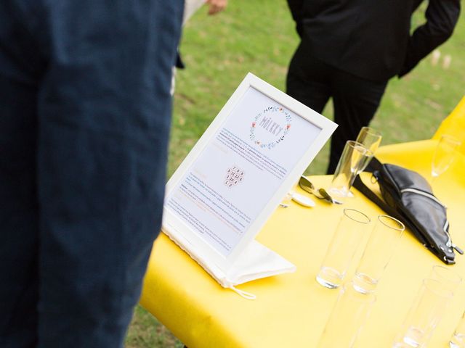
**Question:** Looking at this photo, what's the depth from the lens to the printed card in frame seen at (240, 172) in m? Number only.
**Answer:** 1.52

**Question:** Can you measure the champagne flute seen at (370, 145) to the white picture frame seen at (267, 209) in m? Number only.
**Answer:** 0.52

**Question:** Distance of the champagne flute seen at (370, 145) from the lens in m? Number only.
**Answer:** 1.93

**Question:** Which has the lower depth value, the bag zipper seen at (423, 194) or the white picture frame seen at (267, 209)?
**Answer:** white picture frame

